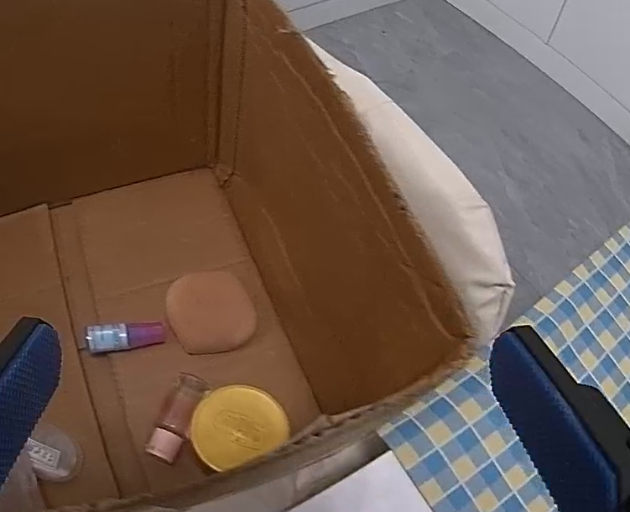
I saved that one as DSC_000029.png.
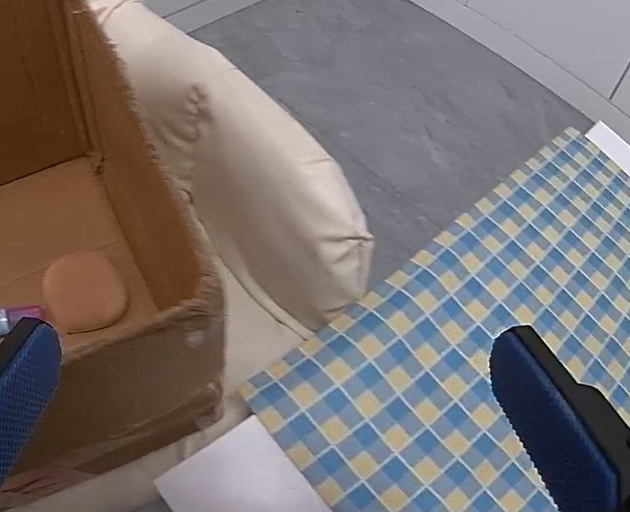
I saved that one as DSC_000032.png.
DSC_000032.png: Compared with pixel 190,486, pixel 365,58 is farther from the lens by 93 cm.
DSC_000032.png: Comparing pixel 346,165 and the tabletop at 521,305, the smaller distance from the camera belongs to the tabletop at 521,305.
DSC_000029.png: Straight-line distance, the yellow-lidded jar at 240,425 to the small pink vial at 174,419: 6 cm.
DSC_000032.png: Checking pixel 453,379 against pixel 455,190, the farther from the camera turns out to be pixel 455,190.
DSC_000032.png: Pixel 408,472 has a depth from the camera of 30 cm.
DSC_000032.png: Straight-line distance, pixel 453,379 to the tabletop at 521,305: 8 cm.
